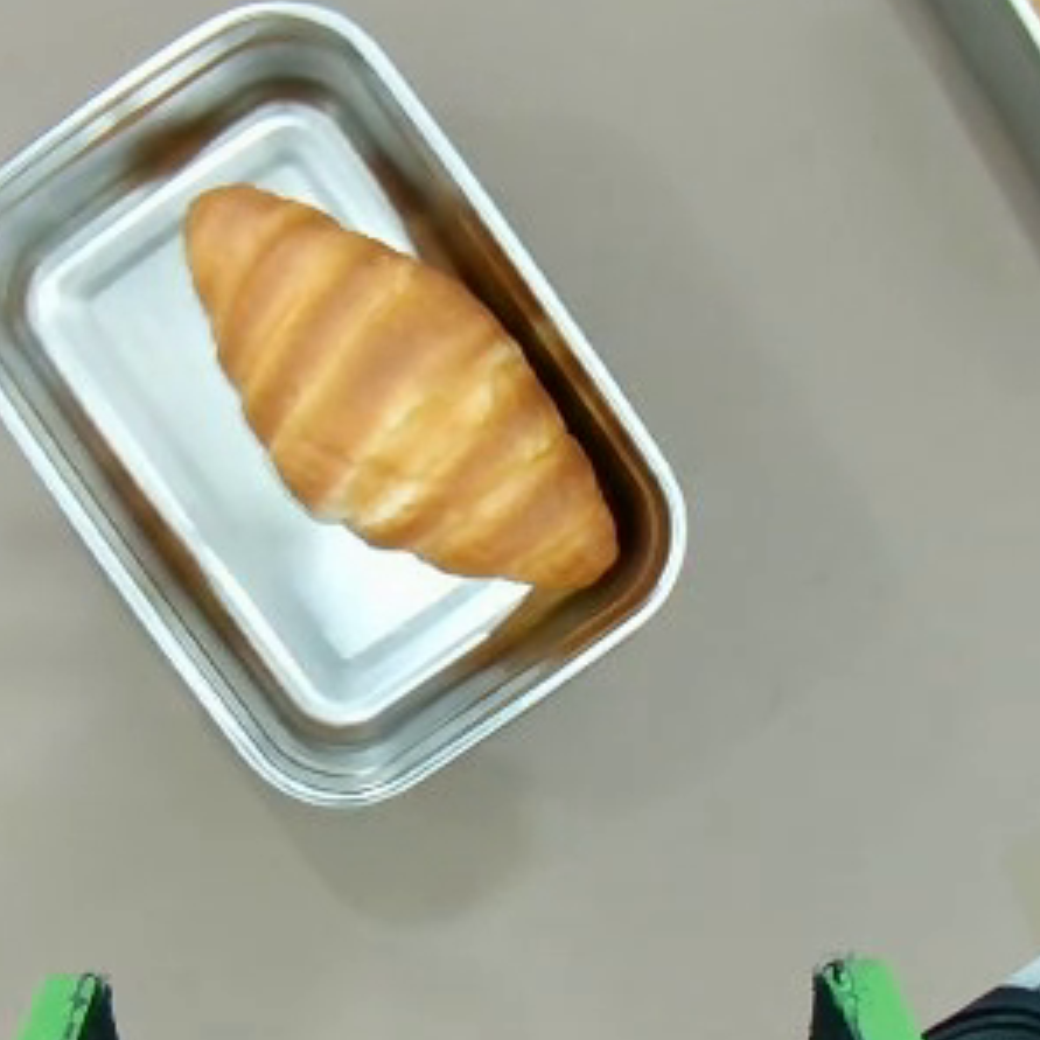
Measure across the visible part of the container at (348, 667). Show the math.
Real size ≈ 19.2 cm
Edges: (97, 100), (523, 708)
Size in the image = sqrt((523 - 97)^2 + (708 - 100)^2) = 742 px
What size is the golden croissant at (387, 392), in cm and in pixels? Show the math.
Real size ≈ 12.0 cm
Edges: (264, 194), (501, 575)
Size in the image = sqrt((501 - 264)^2 + (575 - 194)^2) = 449 px
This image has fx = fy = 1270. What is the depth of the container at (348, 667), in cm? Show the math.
Depth = focal length * real size / size in the image = 1270 * 19.2 / 742 = 32.9 cm
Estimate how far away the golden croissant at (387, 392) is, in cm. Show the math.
Depth = focal length * real size / size in the image = 1270 * 12.0 / 449 = 33.9 cm
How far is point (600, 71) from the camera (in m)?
0.346
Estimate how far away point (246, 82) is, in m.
0.320
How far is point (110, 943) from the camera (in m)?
0.374
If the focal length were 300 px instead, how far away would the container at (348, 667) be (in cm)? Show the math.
Depth = focal length * real size / size in the image = 300 * 19.2 / 742 = 7.8 cm
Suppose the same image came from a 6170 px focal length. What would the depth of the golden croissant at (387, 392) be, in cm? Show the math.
Depth = focal length * real size / size in the image = 6170 * 12.0 / 449 = 164.9 cm
